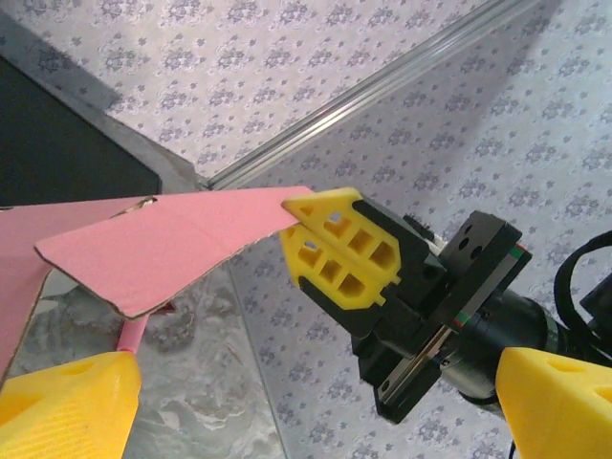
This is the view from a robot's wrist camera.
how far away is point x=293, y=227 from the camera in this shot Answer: ~6.8 inches
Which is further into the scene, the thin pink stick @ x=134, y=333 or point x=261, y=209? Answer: the thin pink stick @ x=134, y=333
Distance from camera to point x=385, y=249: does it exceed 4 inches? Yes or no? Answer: yes
